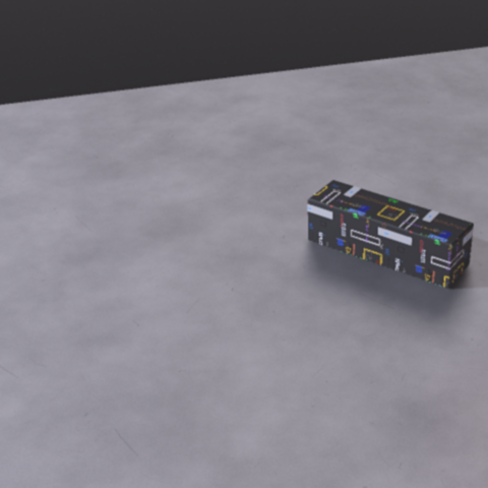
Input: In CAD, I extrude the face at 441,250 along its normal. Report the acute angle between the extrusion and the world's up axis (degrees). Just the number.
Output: 90
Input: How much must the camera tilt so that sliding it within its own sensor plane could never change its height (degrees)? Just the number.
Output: 57
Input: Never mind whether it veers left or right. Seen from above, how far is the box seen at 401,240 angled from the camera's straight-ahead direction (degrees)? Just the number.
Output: 52
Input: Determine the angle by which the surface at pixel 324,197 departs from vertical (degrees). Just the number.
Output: 89
